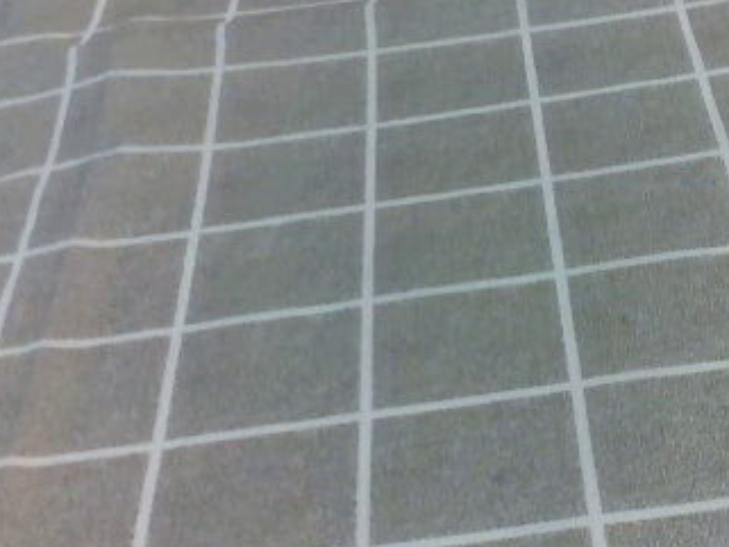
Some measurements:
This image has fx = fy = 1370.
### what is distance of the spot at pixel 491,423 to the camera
308 mm.

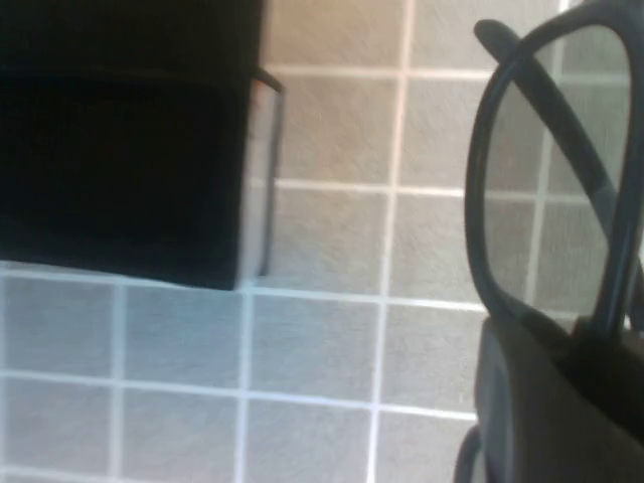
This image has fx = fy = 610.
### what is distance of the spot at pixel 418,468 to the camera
226 mm.

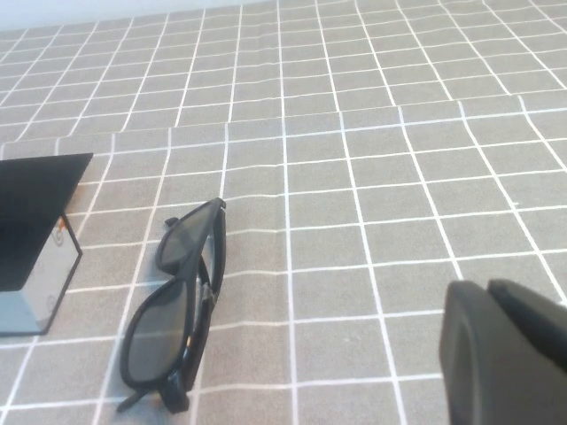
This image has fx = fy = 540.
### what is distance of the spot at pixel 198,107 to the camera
515 mm.

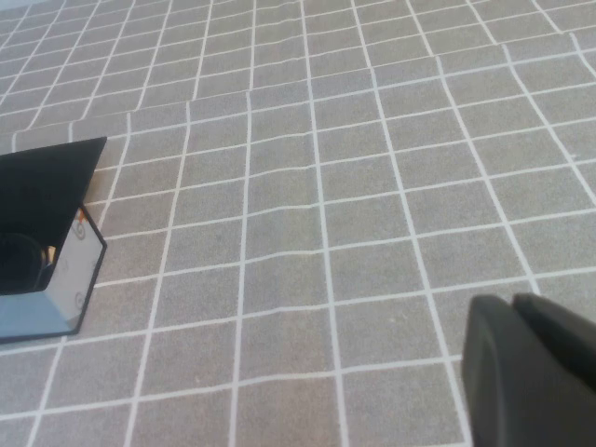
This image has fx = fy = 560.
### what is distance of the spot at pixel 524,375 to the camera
76 mm.

